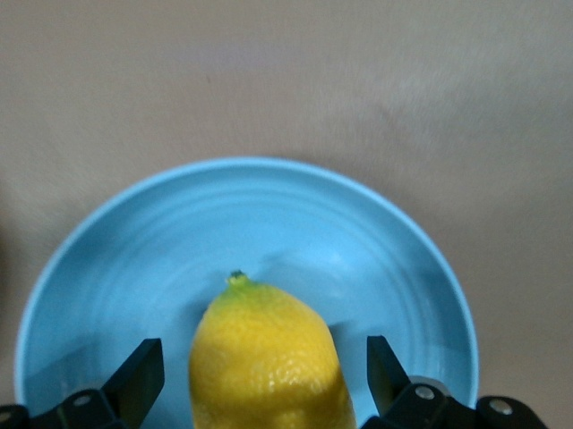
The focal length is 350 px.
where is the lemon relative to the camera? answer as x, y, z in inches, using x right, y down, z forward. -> (-0.3, 2.1, 4.8)
